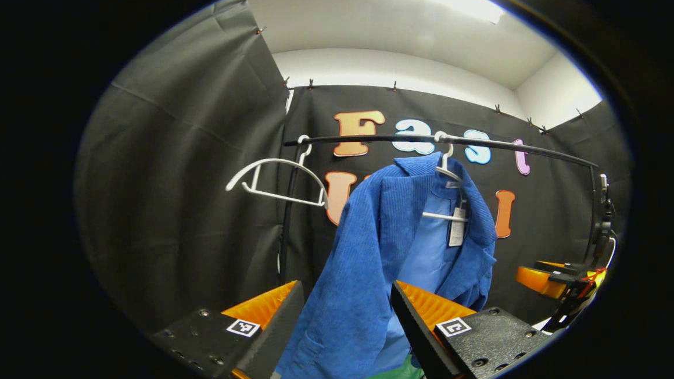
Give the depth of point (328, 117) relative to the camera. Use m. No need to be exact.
1.03 meters
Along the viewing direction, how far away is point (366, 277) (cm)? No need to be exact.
21 centimeters
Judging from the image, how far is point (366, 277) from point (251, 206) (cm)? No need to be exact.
73 centimeters
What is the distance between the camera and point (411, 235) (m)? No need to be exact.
0.25 meters
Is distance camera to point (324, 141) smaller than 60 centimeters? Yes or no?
yes
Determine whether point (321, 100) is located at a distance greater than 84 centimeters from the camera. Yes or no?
yes
